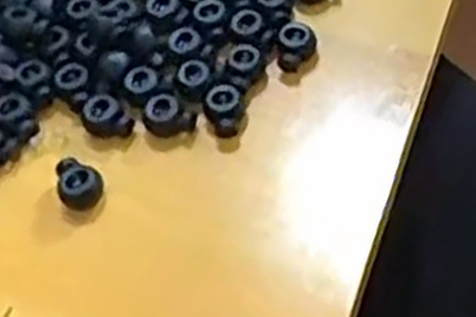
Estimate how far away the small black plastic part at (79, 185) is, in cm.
38.4
